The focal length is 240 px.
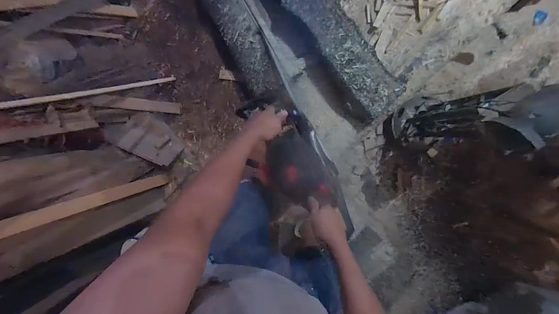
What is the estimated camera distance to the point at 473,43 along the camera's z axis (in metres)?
1.457

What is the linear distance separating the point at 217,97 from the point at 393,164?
120.6 centimetres

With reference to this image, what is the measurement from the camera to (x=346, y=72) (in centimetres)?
94.4

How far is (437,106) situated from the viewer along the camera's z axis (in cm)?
127.6

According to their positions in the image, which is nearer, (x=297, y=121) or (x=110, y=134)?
(x=297, y=121)

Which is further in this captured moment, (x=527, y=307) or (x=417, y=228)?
(x=417, y=228)

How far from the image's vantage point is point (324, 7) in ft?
3.115

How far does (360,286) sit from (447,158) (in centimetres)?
146.3

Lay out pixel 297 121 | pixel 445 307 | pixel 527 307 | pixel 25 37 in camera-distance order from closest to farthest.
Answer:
pixel 297 121 < pixel 25 37 < pixel 527 307 < pixel 445 307

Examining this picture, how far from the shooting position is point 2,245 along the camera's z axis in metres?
0.702

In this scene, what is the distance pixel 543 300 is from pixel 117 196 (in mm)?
1992

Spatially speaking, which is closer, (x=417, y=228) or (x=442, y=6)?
(x=442, y=6)

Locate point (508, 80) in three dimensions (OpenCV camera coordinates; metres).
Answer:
(1.375, -0.459, 1.422)

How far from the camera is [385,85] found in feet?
2.982

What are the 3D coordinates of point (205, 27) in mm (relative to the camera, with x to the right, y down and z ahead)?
(-362, -634, 1160)

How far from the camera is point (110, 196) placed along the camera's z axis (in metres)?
0.982

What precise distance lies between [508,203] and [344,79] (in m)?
1.274

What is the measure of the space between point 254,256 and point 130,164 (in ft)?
2.859

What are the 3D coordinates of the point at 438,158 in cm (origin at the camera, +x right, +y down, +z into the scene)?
(103.7, 0.8, 154.6)

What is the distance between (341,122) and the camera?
1.079 meters

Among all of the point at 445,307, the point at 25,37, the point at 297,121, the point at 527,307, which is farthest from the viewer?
the point at 445,307

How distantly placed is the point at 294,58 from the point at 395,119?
78.3 centimetres

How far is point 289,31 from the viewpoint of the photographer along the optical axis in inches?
44.23
